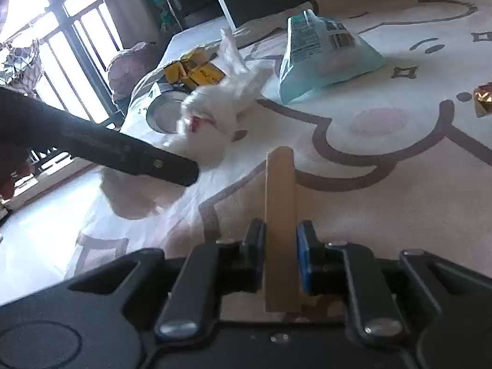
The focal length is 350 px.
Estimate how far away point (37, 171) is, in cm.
208.5
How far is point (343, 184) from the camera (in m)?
0.210
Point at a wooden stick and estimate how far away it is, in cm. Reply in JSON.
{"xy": [280, 267], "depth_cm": 11.6}
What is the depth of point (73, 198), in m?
1.777
